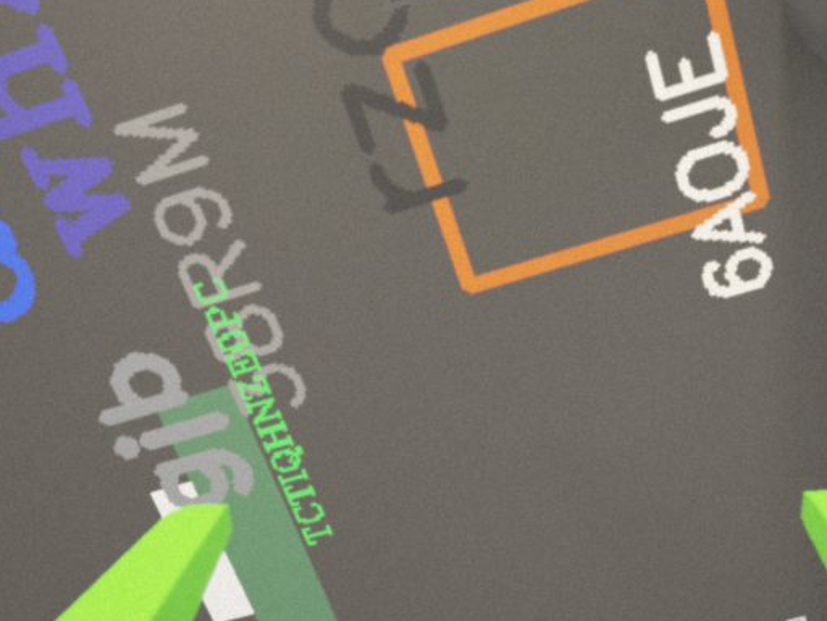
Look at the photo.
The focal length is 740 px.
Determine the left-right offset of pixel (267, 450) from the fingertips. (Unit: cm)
Left 6.1 centimeters.
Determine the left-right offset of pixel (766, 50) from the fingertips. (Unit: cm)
Right 5.6 centimeters.
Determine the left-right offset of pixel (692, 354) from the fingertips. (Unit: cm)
Right 4.5 centimeters.
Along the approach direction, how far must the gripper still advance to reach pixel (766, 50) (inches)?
3.5 inches.
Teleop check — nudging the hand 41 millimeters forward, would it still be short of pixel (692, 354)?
Yes.
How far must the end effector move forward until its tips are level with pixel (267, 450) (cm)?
8.8 centimeters.
